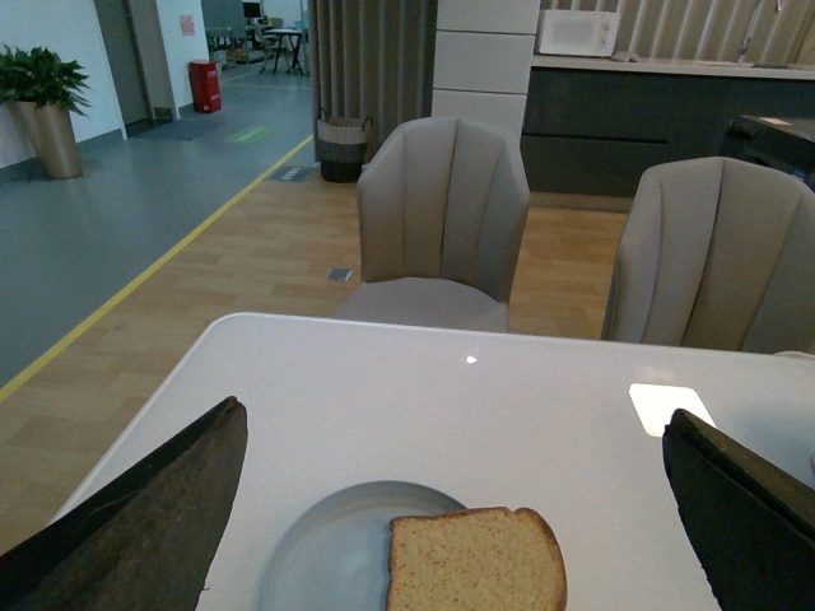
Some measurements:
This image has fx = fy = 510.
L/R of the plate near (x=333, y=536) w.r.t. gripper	Left
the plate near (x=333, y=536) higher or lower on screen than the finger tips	Lower
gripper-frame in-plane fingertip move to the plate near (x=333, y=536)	Left by 7.5 centimeters; down by 33.4 centimeters
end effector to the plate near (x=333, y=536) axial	21.6 centimeters
